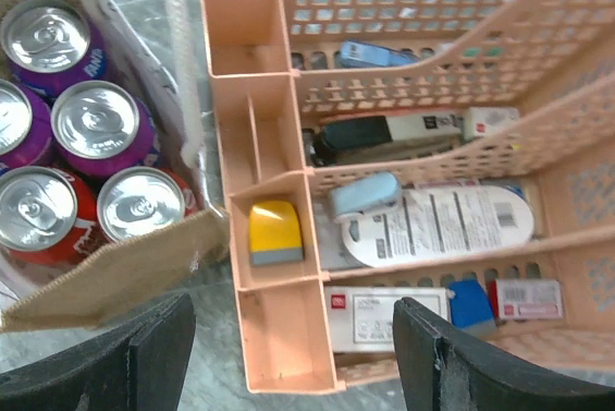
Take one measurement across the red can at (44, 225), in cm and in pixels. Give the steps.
Physical span ~ 6.1 cm
Edge pixels: (44, 167), (44, 264)
Span in the image = 264 - 167 = 97 px
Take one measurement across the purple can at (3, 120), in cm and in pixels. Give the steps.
Physical span ~ 5.9 cm
Edge pixels: (3, 81), (3, 172)
Span in the image = 172 - 81 = 91 px
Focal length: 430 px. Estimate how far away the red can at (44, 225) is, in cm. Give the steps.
Depth = focal length * physical span / span in the image = 430 * 6.1 / 97 = 27.0 cm
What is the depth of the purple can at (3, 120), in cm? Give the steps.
Depth = focal length * physical span / span in the image = 430 * 5.9 / 91 = 27.9 cm
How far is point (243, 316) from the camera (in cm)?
38.0
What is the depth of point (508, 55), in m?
0.350
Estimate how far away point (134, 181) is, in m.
0.274
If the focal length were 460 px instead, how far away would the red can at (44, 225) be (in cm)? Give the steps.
Depth = focal length * physical span / span in the image = 460 * 6.1 / 97 = 28.9 cm
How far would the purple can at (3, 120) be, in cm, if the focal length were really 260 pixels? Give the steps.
Depth = focal length * physical span / span in the image = 260 * 5.9 / 91 = 16.9 cm
